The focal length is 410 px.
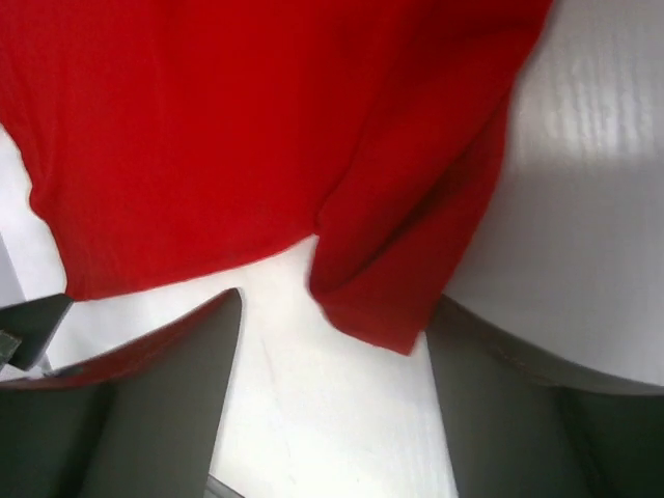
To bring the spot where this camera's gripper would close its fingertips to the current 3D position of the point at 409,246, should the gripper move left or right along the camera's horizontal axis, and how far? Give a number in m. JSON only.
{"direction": "right", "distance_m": 0.028}

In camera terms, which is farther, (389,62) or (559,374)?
(389,62)

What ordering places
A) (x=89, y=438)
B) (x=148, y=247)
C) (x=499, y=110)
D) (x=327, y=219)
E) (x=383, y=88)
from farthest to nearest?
1. (x=148, y=247)
2. (x=327, y=219)
3. (x=383, y=88)
4. (x=499, y=110)
5. (x=89, y=438)

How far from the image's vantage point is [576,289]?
0.120 metres

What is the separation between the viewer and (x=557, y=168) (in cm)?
11.4

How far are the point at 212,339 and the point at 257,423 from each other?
18.0 cm

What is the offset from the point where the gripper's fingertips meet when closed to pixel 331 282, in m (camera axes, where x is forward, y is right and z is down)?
(0.014, 0.001, -0.006)

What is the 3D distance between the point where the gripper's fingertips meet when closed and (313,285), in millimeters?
24

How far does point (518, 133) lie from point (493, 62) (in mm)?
21

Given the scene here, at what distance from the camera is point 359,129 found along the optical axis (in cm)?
15.1

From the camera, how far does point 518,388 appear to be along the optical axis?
0.076m

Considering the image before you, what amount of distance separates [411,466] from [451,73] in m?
0.167

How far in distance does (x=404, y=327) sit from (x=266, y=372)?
125mm

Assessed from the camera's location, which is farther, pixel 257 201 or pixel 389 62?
pixel 257 201

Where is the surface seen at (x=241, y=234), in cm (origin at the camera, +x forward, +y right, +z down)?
(21.8, -5.0, -1.1)

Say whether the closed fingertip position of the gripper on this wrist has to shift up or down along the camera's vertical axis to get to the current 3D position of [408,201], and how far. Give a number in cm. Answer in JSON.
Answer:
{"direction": "up", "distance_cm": 3.5}

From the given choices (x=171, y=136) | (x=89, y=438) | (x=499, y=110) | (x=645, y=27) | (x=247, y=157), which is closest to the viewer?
(x=89, y=438)

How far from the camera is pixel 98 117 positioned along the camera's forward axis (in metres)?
0.286

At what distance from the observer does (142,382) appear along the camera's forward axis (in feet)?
0.247

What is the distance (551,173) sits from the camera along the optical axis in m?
0.116

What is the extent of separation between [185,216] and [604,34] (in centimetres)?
21.9

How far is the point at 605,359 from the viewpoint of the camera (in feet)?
0.394

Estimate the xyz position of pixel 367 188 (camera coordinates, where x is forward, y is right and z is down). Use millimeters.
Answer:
(146, 12, -24)

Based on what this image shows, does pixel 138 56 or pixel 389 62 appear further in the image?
pixel 138 56

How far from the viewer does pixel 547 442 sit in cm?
6.6

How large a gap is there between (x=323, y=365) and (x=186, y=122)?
0.150m

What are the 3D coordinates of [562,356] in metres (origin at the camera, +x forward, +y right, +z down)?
(0.128, 0.073, 0.032)
